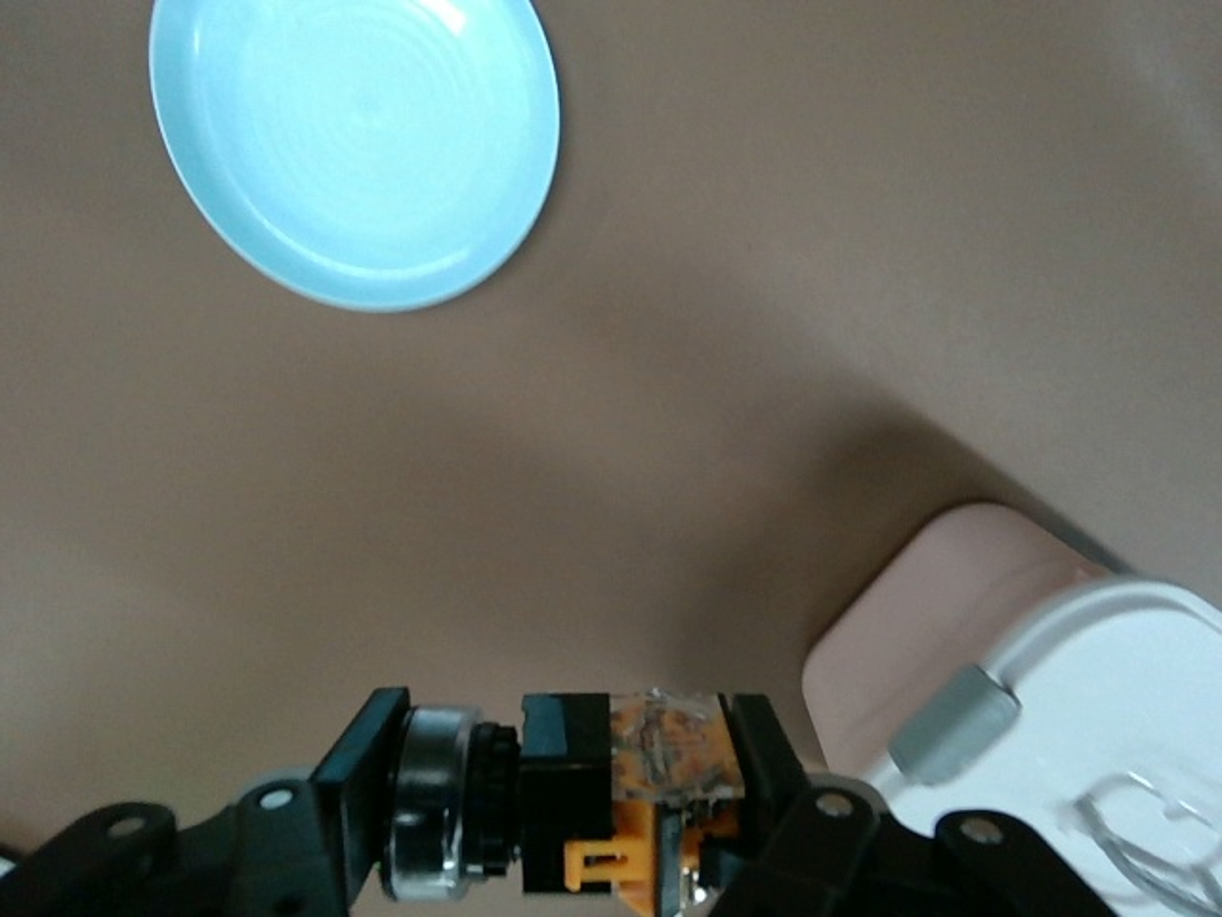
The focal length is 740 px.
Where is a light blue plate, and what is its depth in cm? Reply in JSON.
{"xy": [363, 144], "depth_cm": 36.0}
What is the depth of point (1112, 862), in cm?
41.1
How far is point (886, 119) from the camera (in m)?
0.383
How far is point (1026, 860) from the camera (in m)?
0.097
